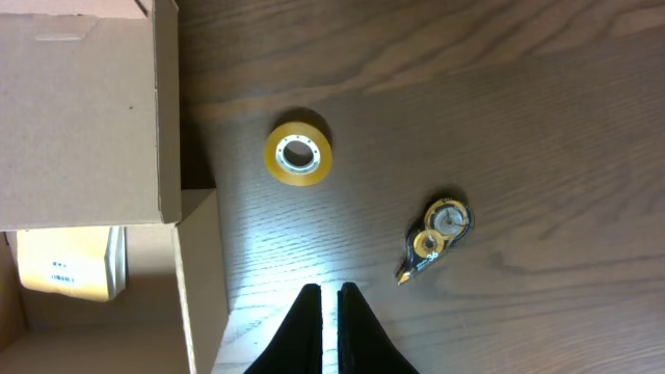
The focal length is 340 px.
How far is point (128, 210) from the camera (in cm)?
20.5
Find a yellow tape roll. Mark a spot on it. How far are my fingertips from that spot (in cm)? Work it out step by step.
Where the fingertips would meet: at (328, 309), depth: about 9.5 cm
Yellow tape roll: at (294, 175), depth: about 28.7 cm
Ahead = object depth - fingertip depth = 28.7 - 9.5 = 19.2 cm
Right of the fingertips: about -2.9 cm
Down from the fingertips: about -4.4 cm
Total distance = sqrt(ahead^2 + right^2 + down^2) = sqrt(19.2^2 + (-2.9)^2 + (-4.4)^2) = 19.9 cm
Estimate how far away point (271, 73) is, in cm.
28.2
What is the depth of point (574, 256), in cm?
34.6
